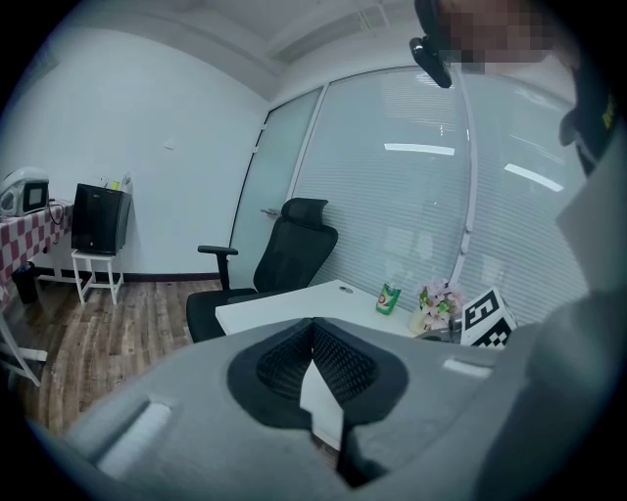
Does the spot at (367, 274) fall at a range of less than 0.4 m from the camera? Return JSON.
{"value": false}
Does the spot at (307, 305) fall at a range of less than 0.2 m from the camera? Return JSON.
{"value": false}
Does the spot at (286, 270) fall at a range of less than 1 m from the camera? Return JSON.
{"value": true}
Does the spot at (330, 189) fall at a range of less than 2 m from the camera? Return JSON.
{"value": true}
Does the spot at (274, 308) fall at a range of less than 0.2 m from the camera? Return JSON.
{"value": false}
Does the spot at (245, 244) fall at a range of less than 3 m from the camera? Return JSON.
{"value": true}
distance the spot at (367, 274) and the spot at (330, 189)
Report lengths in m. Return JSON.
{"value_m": 0.573}
